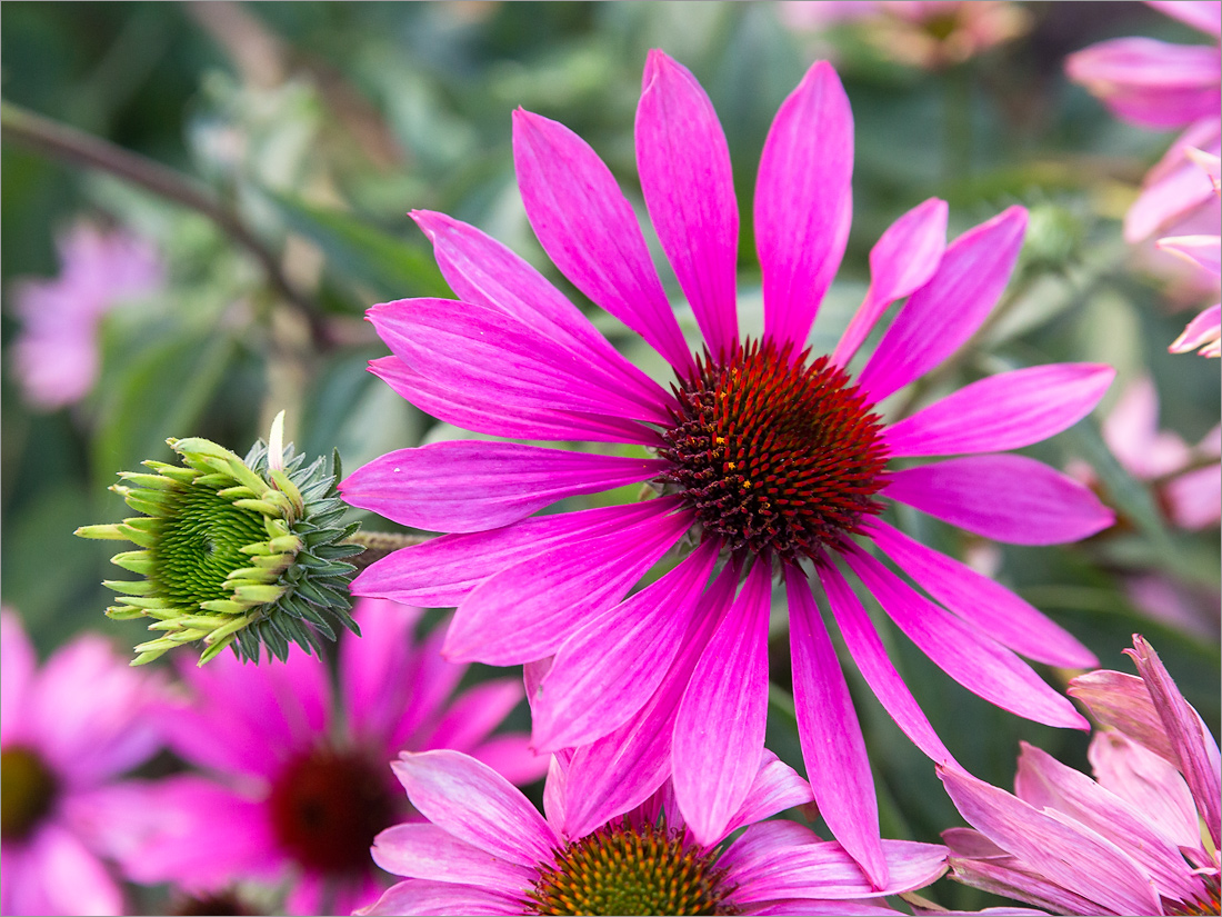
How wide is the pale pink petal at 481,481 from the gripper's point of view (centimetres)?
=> 1 cm
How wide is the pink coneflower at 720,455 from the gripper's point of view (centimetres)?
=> 11 cm
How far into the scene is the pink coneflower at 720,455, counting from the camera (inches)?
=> 8 in
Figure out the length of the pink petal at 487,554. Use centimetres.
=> 4 cm
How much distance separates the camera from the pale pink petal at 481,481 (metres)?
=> 0.17 m
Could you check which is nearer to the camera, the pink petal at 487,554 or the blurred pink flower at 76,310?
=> the pink petal
